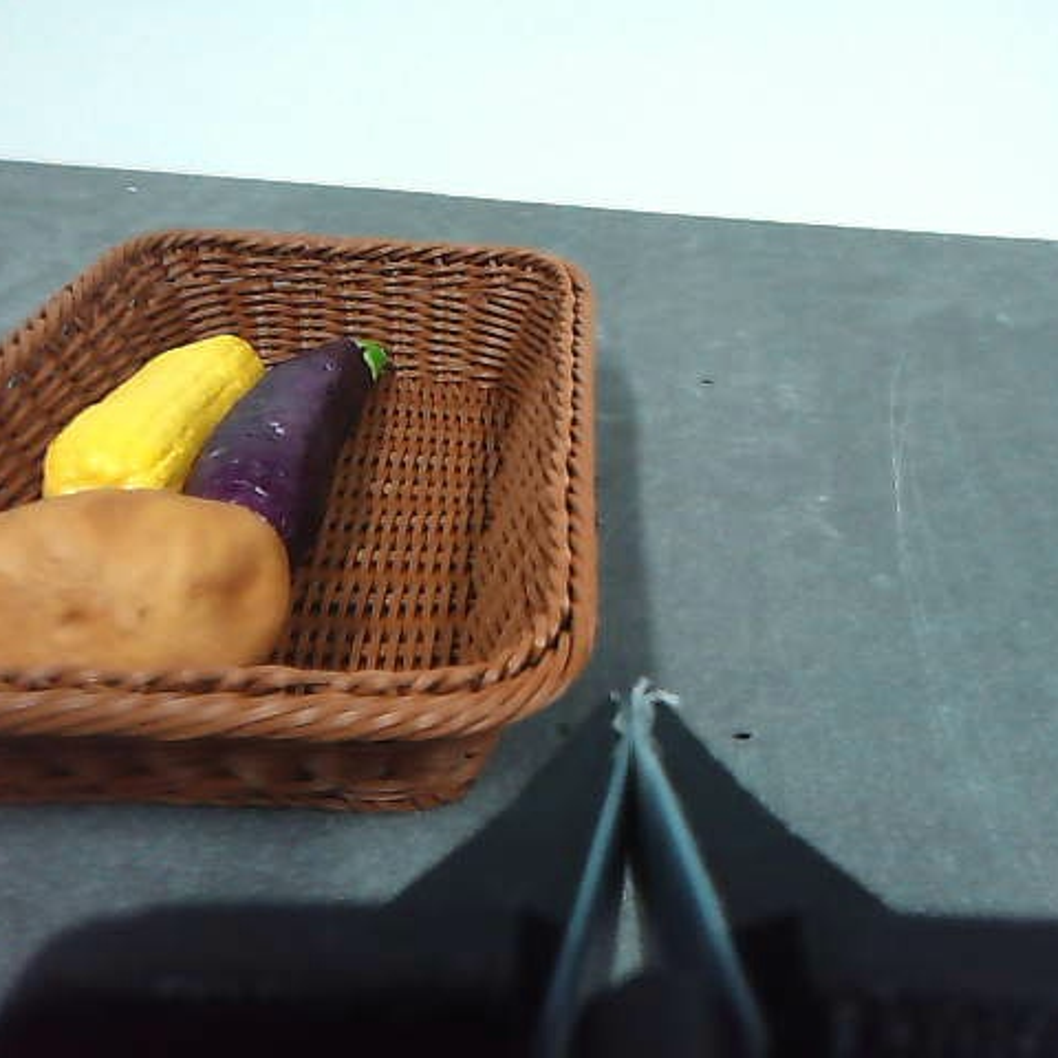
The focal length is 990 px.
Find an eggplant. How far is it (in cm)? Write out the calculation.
Location: (285, 433)
Endpoints: (236, 404), (335, 461)
Size in the image = √((335 - 236)² + (461 - 404)²) = 114 px
Physical size ≈ 3.6 cm
Distance from the camera = focal length × physical size / size in the image = 990 × 3.6 / 114 = 31.3 cm
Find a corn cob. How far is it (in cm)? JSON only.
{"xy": [153, 411], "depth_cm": 30.8}
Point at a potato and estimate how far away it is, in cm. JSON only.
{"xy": [100, 583], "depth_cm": 21.9}
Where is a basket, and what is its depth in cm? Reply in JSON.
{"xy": [499, 578], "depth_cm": 29.8}
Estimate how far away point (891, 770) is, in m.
0.284
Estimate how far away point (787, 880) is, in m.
0.083
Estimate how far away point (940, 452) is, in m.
0.445
